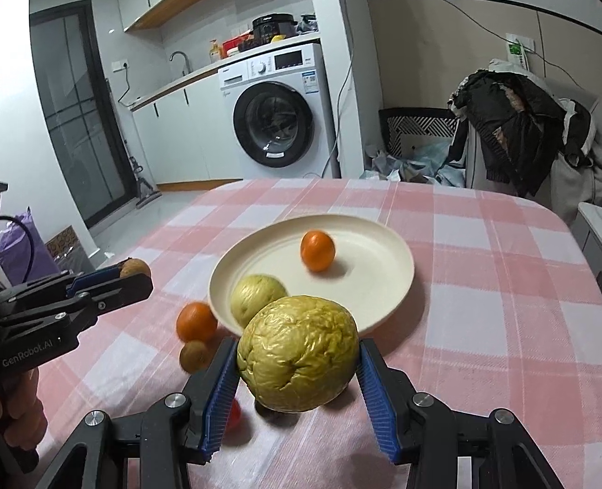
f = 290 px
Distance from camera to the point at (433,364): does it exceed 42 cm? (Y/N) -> N.
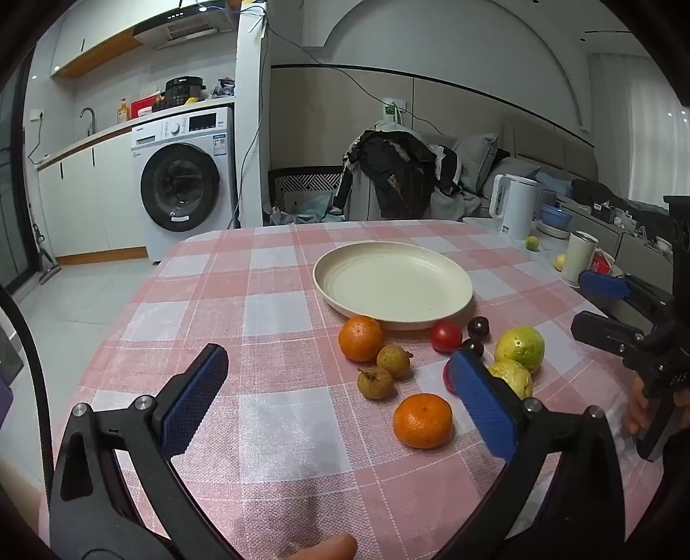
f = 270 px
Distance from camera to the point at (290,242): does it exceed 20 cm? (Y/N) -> Y.
